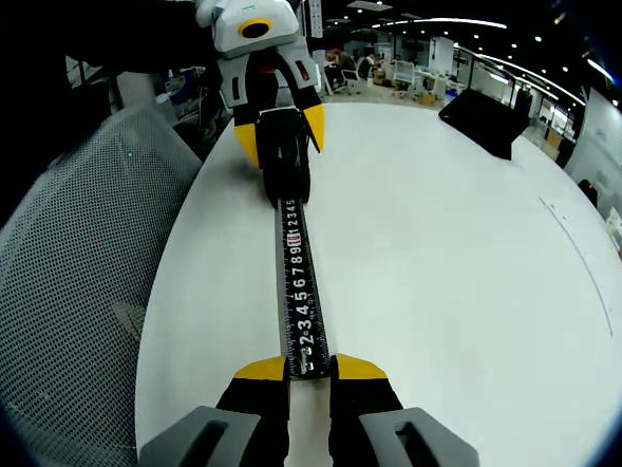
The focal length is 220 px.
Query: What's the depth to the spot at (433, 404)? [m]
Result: The camera is separated from the spot at (433, 404) by 0.093 m.
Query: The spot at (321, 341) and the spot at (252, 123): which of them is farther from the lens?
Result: In this photo, of the spot at (321, 341) and the spot at (252, 123), the more distant one is the spot at (252, 123).
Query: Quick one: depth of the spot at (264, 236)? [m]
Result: In this image, the depth of the spot at (264, 236) is roughly 0.197 m.
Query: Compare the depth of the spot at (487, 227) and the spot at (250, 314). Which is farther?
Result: Between the spot at (487, 227) and the spot at (250, 314), the object deeper in the scene is the spot at (487, 227).
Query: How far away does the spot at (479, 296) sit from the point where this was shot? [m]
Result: Seen from the camera, the spot at (479, 296) lies at a depth of 0.140 m.
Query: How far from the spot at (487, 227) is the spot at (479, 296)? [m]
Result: As the crow flies, the spot at (479, 296) to the spot at (487, 227) is 0.094 m.
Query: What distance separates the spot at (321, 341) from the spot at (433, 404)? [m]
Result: As the crow flies, the spot at (321, 341) to the spot at (433, 404) is 0.087 m.
